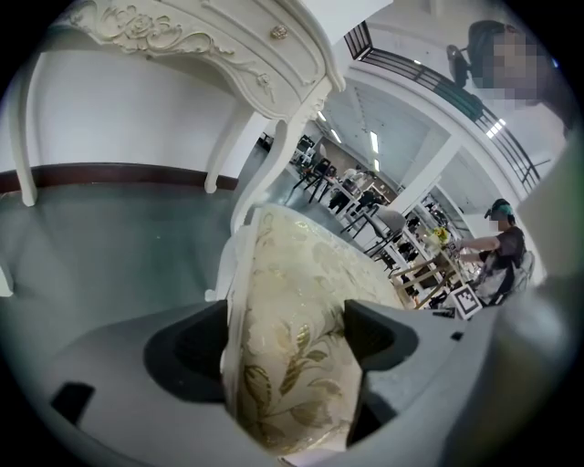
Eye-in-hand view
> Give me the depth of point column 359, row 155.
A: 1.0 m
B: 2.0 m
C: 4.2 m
C
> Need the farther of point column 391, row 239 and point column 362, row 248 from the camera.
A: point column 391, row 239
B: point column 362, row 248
B
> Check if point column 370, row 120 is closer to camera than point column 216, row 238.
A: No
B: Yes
A
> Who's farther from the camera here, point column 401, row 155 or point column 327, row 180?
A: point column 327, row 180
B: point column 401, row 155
B
